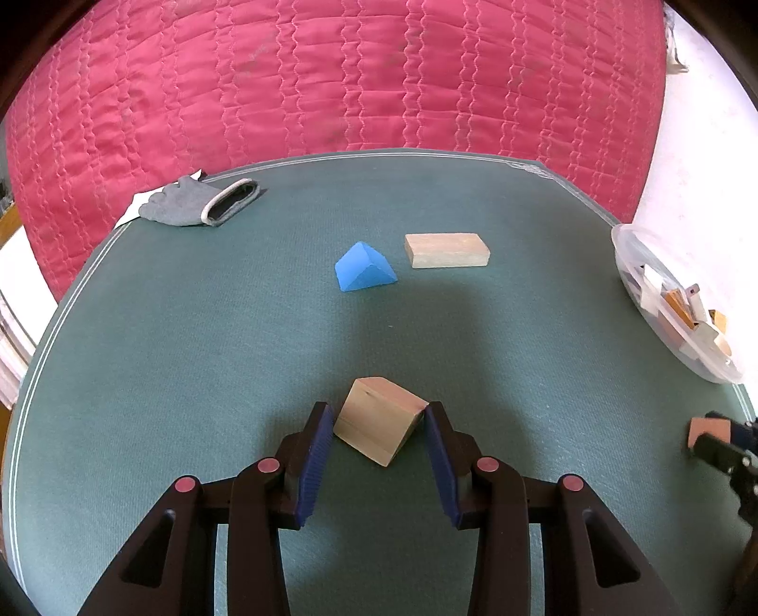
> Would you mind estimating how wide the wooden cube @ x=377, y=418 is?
In reality, the wooden cube @ x=377, y=418 is 30 mm wide.
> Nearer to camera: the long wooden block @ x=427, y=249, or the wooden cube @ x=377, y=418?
Of the two, the long wooden block @ x=427, y=249 and the wooden cube @ x=377, y=418, the one nearest the camera is the wooden cube.
